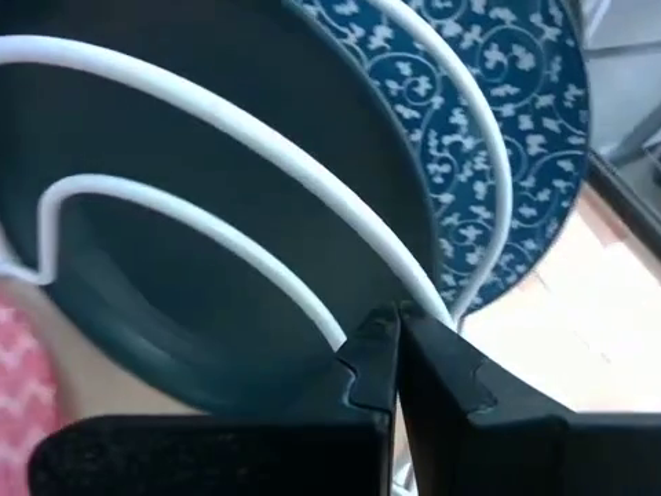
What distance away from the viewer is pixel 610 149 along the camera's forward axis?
1897 mm

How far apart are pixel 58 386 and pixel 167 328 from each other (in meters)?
0.09

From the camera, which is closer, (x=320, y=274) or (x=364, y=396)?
(x=364, y=396)

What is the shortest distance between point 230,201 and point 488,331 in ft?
0.71

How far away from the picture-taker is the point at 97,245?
0.563ft

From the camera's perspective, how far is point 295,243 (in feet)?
0.45

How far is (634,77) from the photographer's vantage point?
96.00 inches

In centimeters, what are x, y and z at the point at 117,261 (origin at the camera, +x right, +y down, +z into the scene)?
(-7.9, 0.5, 17.4)

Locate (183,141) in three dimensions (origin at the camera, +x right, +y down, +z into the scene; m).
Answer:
(-0.042, -0.031, 0.131)

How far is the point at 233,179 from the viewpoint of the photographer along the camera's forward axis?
0.434ft

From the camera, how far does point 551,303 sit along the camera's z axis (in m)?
0.32

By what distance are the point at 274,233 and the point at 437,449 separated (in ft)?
0.28

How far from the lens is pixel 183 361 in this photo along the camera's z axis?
0.18 meters

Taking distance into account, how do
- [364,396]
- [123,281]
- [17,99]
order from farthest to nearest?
[123,281] > [17,99] > [364,396]

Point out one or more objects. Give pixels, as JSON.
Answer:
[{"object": "dark blue dish", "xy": [201, 241]}]

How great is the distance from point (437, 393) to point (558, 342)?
277mm

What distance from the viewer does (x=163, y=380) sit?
18.2cm

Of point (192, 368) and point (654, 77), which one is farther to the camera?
point (654, 77)
